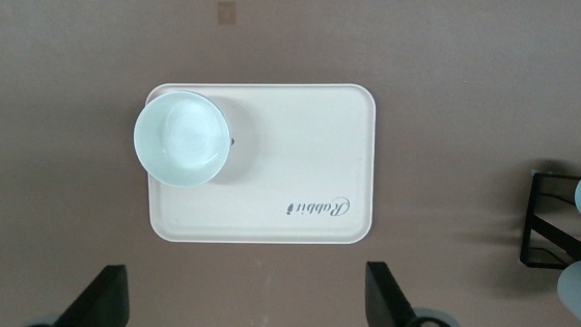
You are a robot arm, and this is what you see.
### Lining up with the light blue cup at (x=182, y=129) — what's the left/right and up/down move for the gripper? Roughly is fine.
Left: 112 mm / up: 16 mm.

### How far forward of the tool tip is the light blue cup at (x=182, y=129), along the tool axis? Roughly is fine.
369 mm.

